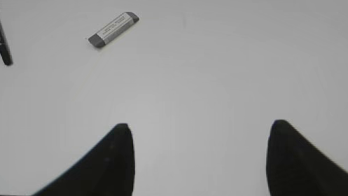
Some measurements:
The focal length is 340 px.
Determine the left-right offset of the eraser at (x=113, y=30) from the fingertips. Give it in m. No need to be exact.
left: 0.10
How far forward along the approach axis does the eraser at (x=113, y=30) sit relative to the gripper's fingertips? Give it in m. No need to be exact. Just the number.
0.30
